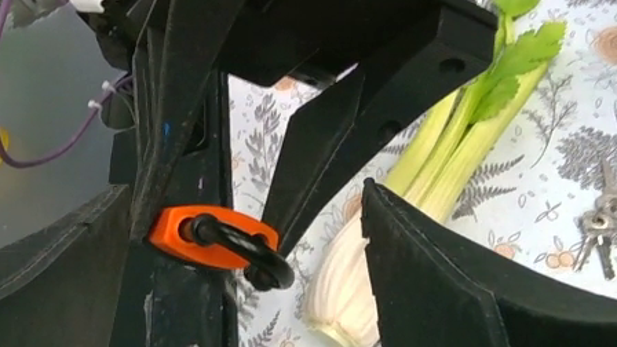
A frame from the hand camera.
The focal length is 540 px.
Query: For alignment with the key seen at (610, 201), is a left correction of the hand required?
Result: no
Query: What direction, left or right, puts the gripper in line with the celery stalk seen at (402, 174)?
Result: right
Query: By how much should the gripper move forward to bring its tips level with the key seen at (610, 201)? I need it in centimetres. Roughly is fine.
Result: approximately 11 centimetres
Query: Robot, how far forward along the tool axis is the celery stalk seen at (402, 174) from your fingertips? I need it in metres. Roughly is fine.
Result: approximately 0.14 metres
